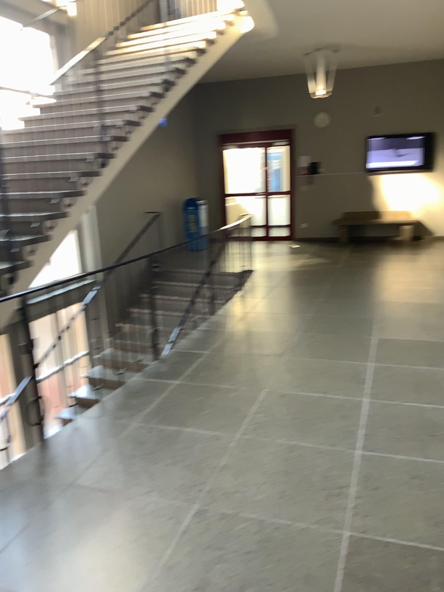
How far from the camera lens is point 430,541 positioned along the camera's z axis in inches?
83.0

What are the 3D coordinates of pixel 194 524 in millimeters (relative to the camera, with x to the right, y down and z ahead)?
(-123, 1018, 2279)

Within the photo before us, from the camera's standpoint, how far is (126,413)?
338cm

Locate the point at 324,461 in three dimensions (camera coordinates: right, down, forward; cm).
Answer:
(54, 88, 271)

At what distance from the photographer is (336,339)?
467cm

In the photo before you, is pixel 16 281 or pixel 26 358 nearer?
pixel 26 358

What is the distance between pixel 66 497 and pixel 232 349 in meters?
2.25

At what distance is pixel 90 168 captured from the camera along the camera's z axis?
475 cm

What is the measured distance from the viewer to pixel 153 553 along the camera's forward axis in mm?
2112

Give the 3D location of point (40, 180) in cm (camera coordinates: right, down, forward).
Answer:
(-163, -103, 460)

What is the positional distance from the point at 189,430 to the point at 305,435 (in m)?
0.70

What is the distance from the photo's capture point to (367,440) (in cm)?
290

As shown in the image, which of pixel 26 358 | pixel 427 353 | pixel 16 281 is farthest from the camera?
pixel 427 353

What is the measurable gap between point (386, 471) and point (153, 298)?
270 cm

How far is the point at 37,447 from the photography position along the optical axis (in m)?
2.99

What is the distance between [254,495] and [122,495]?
65 centimetres

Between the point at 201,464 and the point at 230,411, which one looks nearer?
the point at 201,464

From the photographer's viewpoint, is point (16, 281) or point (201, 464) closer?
point (201, 464)

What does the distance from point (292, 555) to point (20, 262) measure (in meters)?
2.82

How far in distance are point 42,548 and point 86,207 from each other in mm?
3206

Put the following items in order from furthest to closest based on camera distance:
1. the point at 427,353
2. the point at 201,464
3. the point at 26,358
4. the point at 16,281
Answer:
the point at 427,353, the point at 16,281, the point at 26,358, the point at 201,464

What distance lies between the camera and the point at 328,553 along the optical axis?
2067 millimetres

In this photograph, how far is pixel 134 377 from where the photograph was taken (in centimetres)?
393
